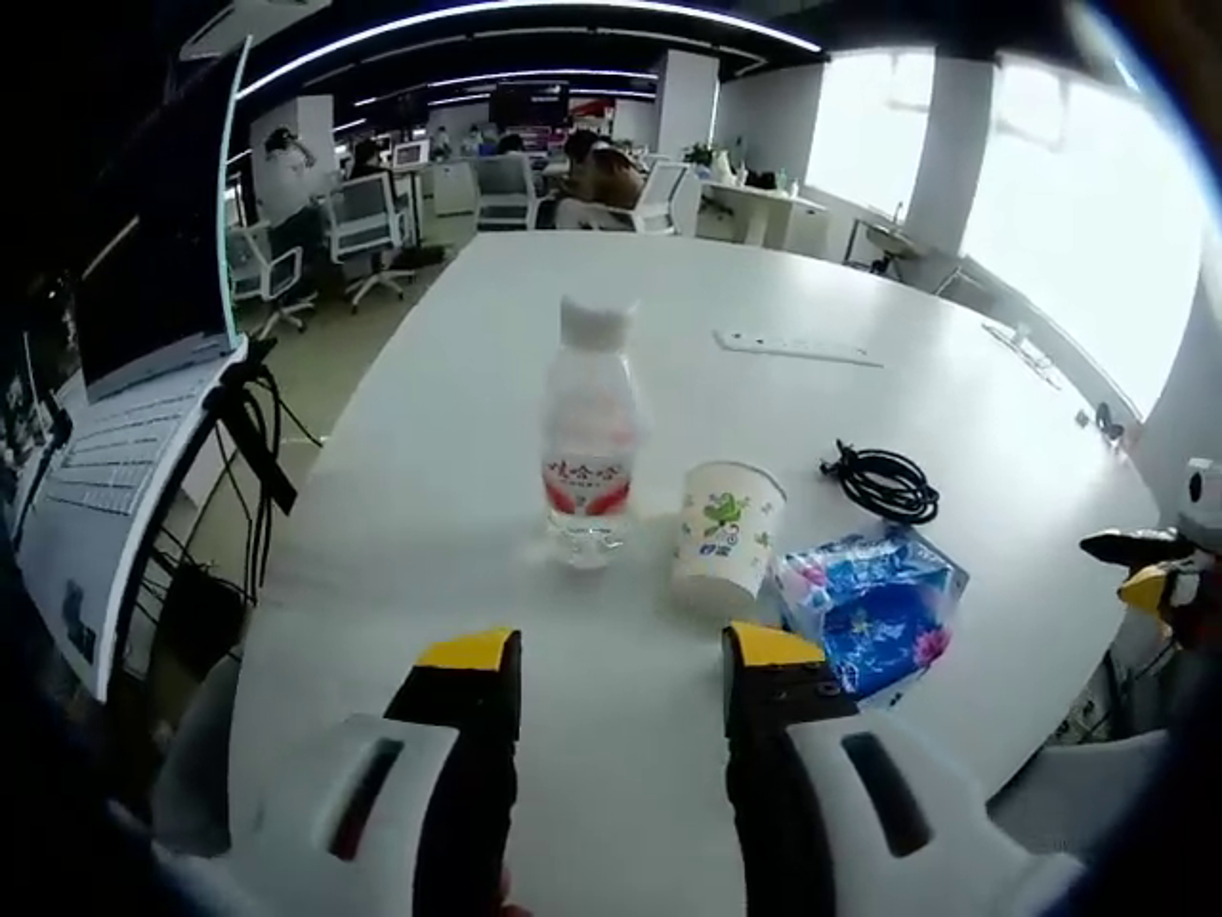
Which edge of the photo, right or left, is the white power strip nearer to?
right
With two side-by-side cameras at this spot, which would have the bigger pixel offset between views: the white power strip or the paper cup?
the paper cup
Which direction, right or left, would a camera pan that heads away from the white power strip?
left
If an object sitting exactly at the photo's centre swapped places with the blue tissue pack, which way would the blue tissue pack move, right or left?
left
